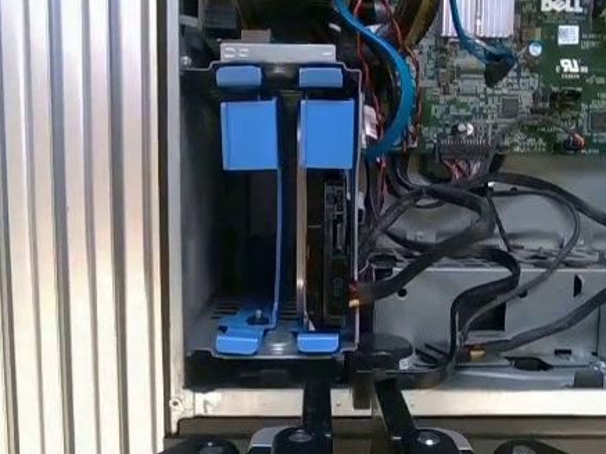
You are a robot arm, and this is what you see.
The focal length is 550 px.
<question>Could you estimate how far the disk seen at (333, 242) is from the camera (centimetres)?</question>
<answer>22.2cm.</answer>
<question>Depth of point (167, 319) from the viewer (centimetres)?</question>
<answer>20.8cm.</answer>
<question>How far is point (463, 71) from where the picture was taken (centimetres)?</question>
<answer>34.5cm.</answer>
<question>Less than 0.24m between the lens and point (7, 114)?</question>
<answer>No.</answer>
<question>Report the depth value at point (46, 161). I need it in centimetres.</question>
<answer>36.8cm.</answer>
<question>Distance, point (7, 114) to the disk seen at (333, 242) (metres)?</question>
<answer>0.266m.</answer>
